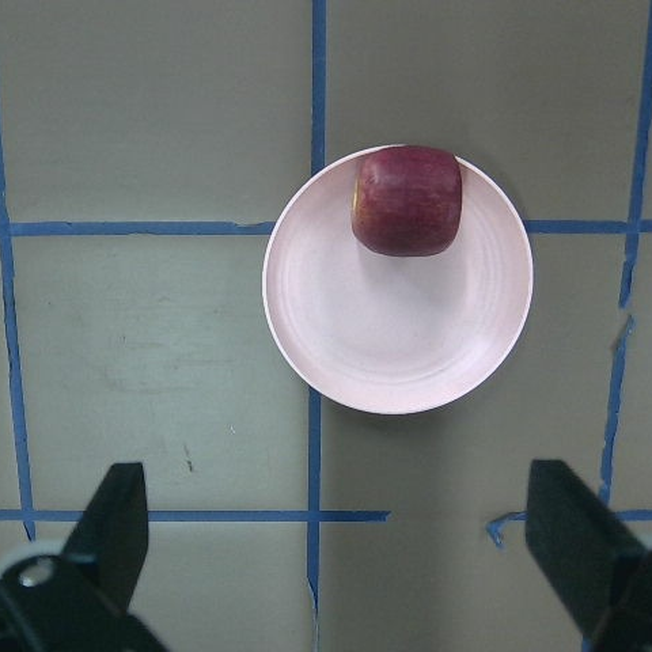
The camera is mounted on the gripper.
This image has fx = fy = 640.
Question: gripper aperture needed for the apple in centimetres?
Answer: 6.7

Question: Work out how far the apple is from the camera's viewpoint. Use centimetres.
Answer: 39.8

